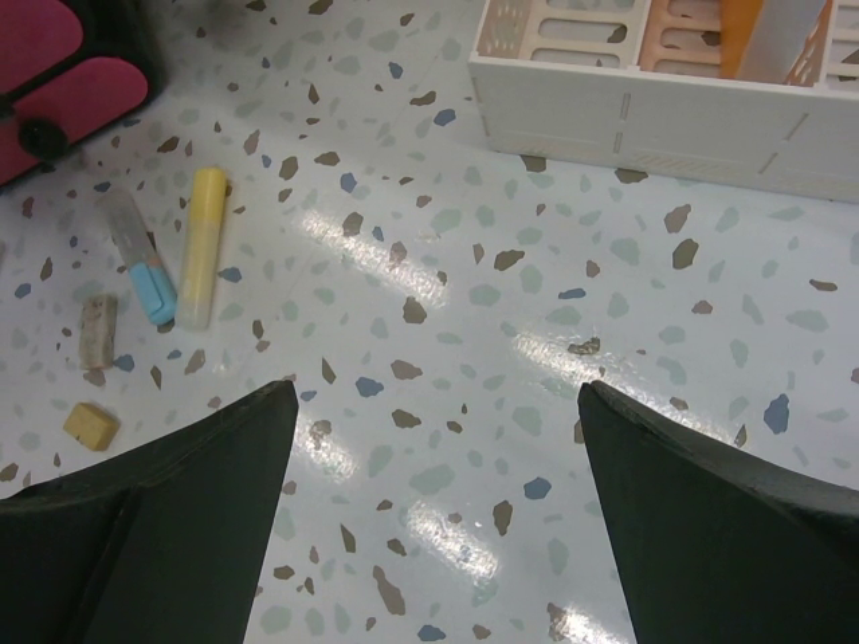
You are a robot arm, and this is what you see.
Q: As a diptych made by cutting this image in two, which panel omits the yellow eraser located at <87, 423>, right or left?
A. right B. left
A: A. right
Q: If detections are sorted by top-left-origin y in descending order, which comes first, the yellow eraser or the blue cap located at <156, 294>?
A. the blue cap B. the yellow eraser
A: B. the yellow eraser
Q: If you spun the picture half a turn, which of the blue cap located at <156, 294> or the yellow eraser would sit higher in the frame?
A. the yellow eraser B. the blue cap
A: A. the yellow eraser
